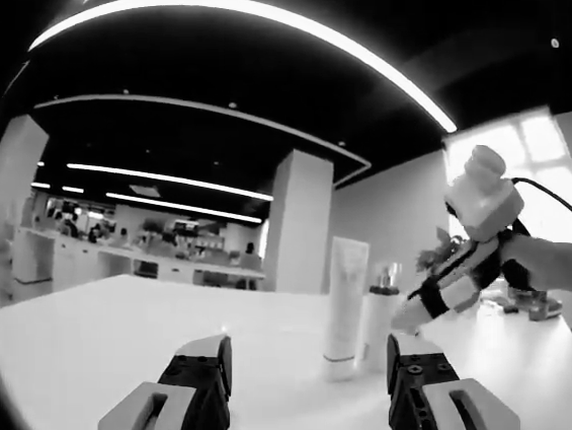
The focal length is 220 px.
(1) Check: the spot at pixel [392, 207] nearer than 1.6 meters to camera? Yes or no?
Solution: No.
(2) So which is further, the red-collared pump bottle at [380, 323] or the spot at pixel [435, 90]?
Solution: The spot at pixel [435, 90] sits farther back.
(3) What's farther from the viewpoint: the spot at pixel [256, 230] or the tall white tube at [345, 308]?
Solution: It's the spot at pixel [256, 230].
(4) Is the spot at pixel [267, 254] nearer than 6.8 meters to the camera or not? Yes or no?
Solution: Yes.
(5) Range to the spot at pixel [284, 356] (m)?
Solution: Looks like 0.29 meters.
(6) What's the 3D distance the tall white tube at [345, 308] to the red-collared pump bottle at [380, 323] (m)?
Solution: roughly 0.07 meters
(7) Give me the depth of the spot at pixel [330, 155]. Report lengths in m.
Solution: Its depth is about 3.33 meters.
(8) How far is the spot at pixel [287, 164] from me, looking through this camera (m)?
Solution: That's 3.34 meters.
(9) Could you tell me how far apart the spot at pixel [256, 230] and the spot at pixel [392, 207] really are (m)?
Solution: Estimated: 3.28 meters.
